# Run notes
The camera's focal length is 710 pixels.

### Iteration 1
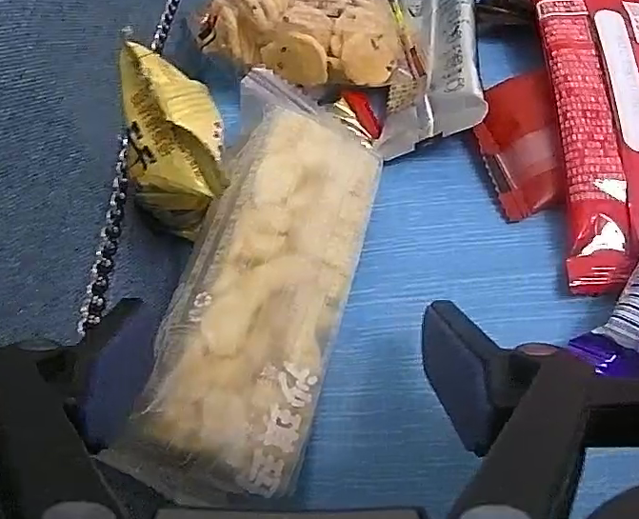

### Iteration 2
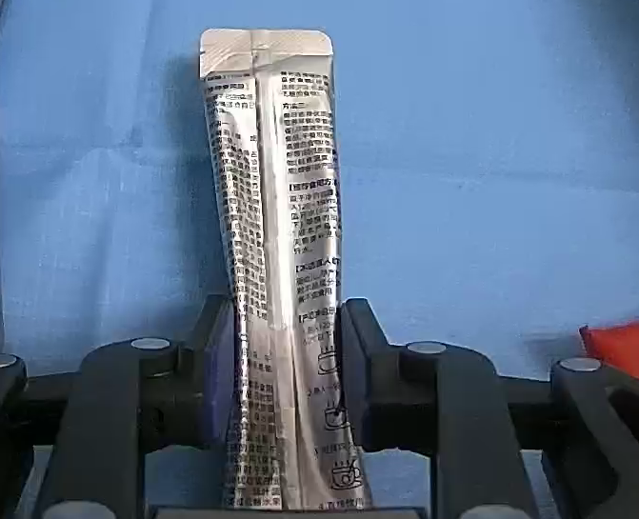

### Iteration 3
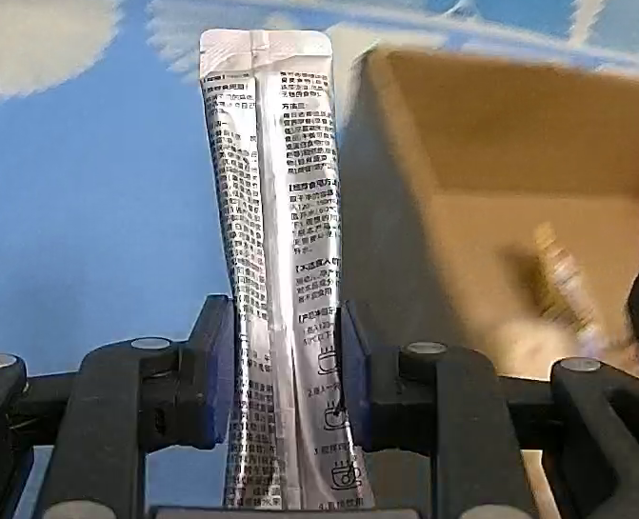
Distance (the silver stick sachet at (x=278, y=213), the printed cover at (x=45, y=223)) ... 11.3 inches
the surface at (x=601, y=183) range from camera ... 19.3 inches
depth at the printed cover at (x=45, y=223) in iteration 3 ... 16.3 inches
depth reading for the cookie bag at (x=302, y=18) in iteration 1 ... 9.5 inches
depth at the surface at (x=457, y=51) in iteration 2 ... 10.3 inches
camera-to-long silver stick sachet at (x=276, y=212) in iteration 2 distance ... 6.7 inches
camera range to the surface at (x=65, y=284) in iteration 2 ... 7.3 inches
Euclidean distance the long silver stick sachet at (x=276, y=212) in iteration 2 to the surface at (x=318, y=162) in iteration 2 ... 0.7 inches
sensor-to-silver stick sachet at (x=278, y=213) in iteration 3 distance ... 6.8 inches
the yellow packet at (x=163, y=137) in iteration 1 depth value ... 5.8 inches
